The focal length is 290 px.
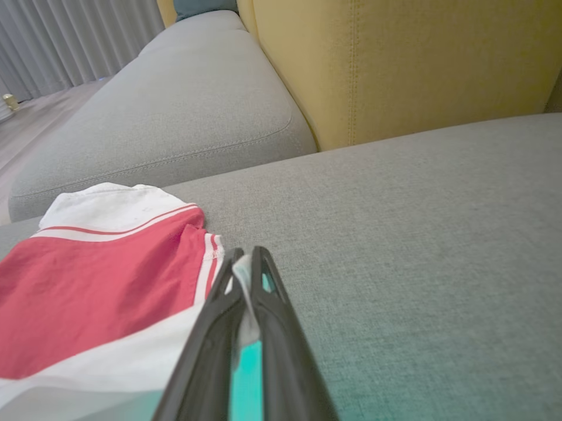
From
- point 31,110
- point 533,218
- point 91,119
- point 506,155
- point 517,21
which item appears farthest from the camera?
point 31,110

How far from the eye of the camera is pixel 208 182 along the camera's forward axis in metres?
0.292

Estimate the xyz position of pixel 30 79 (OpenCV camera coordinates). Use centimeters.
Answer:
(-274.4, -146.1, 290.7)

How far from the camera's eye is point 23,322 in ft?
0.484

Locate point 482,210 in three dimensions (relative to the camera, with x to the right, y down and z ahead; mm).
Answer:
(128, 1, 199)

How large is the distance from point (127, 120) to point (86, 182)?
0.150 meters

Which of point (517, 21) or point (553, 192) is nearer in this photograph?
point (553, 192)

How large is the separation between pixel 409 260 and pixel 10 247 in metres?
0.344

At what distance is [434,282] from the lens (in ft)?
0.520

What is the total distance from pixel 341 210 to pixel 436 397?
12.5cm

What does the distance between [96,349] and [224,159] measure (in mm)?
354

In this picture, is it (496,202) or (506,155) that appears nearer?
(496,202)

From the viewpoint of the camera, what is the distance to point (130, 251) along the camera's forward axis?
18.9 centimetres

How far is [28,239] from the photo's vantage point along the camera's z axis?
0.196 meters

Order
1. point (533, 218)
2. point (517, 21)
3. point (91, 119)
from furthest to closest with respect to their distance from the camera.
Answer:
point (91, 119) > point (517, 21) > point (533, 218)

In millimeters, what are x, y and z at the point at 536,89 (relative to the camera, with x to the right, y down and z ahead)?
(333, -158, 417)

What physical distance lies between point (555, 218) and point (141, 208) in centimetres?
29.0

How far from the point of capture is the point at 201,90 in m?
0.579

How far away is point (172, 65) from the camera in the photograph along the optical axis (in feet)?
2.641

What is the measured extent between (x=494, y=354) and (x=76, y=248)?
25.4 centimetres

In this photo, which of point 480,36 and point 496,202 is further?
point 480,36

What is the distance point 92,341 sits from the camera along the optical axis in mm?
131

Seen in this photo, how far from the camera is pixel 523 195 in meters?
0.209
